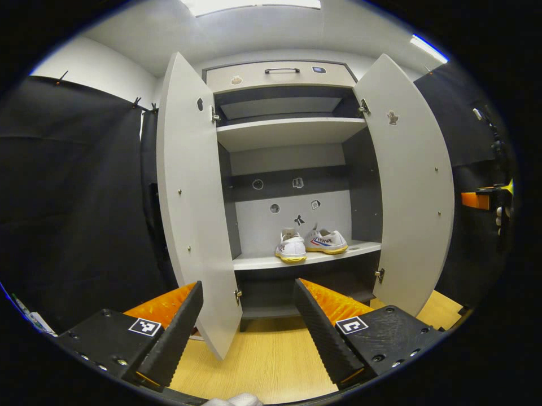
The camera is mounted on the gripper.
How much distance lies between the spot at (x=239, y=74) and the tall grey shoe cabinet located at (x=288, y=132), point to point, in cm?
28.8

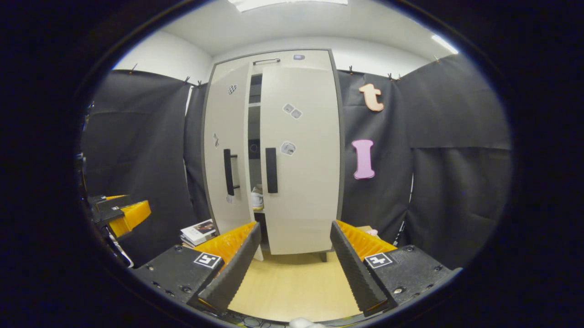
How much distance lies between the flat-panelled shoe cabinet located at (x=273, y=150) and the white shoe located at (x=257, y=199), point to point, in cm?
23.0

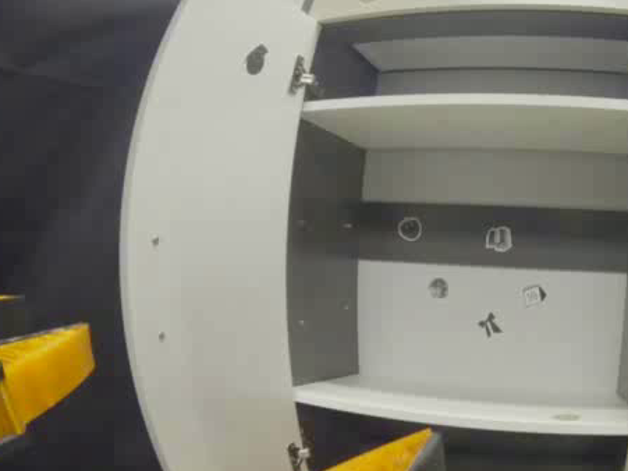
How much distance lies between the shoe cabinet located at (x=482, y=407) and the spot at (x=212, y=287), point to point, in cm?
39.9

